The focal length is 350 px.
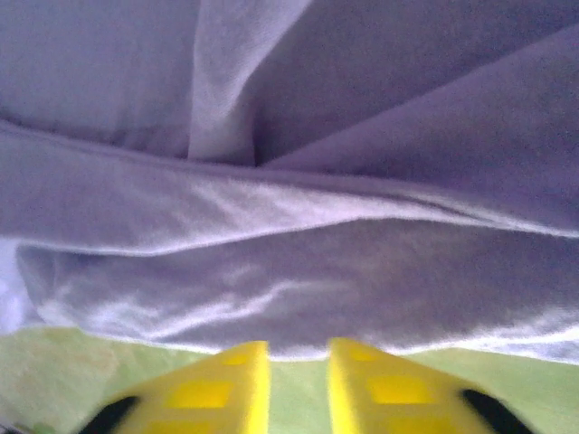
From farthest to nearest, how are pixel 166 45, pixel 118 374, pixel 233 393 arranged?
pixel 118 374 → pixel 166 45 → pixel 233 393

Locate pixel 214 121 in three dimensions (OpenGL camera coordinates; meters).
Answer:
(-0.022, 0.028, -0.101)

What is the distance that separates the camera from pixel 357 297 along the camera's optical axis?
11.5 centimetres

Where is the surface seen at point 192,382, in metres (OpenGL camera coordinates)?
(-0.020, -0.033, -0.071)

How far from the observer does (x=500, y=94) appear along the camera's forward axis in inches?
3.08

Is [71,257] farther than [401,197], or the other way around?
[71,257]

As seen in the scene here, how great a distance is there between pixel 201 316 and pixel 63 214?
2.96 inches

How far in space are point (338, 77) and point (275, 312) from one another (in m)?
0.084

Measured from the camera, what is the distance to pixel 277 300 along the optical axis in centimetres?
12.9

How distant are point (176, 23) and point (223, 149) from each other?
44 mm

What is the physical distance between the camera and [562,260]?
0.083m

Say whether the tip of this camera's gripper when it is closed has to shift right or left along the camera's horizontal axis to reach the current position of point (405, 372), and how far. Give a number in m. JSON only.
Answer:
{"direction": "right", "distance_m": 0.021}

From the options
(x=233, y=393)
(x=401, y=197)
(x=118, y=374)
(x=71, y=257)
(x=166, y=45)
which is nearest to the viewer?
(x=233, y=393)

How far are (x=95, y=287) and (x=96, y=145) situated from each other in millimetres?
60

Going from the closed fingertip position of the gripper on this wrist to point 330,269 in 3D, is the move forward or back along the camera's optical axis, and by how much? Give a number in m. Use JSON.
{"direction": "forward", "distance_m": 0.024}

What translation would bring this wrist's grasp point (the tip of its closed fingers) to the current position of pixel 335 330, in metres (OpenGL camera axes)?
(0.013, -0.002, -0.028)

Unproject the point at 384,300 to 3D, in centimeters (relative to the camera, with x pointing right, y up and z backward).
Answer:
(2.9, -2.6, -11.0)

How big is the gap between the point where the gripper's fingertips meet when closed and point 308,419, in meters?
0.087

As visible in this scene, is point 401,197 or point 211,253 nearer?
point 401,197

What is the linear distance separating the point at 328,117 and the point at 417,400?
0.074 m

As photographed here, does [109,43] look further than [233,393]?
Yes

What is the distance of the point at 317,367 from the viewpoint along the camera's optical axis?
14.5cm

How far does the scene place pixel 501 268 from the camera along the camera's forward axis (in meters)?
0.091

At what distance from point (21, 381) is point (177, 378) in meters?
0.343

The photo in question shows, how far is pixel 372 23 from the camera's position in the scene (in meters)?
0.088

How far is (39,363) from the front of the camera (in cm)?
27.5

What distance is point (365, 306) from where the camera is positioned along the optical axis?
0.114 metres
